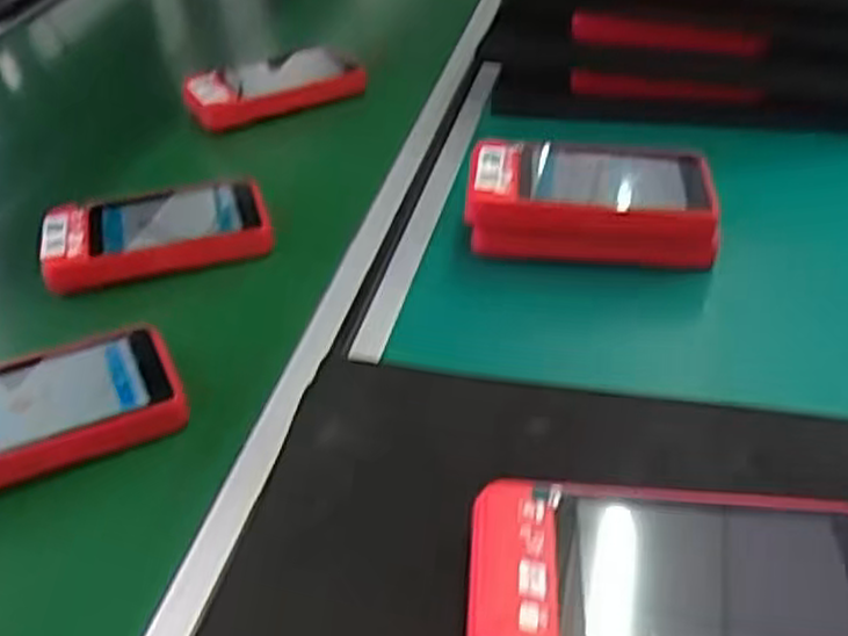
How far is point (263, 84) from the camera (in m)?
0.616
